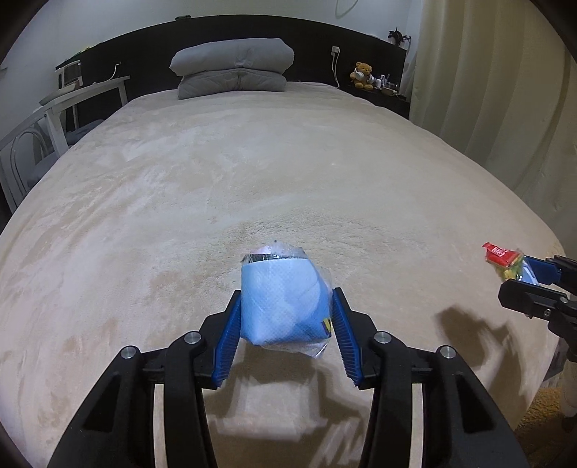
The distance from the camera to the plush beige bed at 288,161 exceeds that to the spot at pixel 321,319 by 25.7 cm.
The z-distance from the camera to the spot at pixel 194,76 is 94.0 cm.
The camera is separated from the teddy bear at 362,75 by 147.9 cm.
By my estimate, the spot at pixel 382,119 is 74.3 cm from the camera.
The distance between the lens and the spot at pixel 212,104 is 75.4 cm.
Measured from the camera, the spot at pixel 311,364 is 14.4 cm away.
Straight-line distance, the teddy bear at 362,75 to the plush beige bed at 288,161: 176.7 cm.
